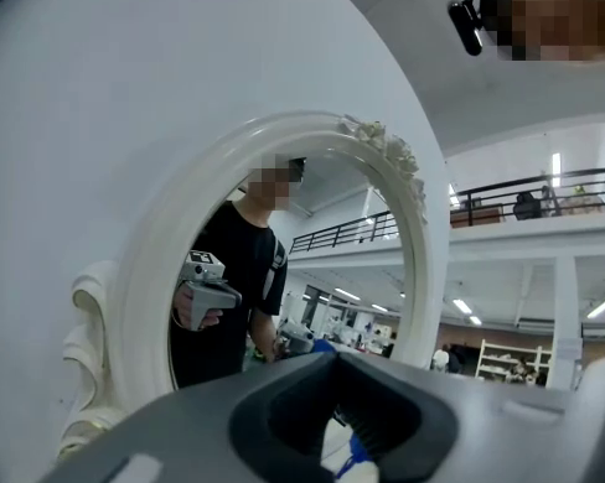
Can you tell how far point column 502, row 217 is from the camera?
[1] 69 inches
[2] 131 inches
1
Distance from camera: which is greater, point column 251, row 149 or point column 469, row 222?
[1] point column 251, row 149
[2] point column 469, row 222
2
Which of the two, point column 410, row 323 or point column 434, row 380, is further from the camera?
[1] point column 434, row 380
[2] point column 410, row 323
2
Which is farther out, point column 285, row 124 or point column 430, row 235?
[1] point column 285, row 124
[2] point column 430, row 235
2
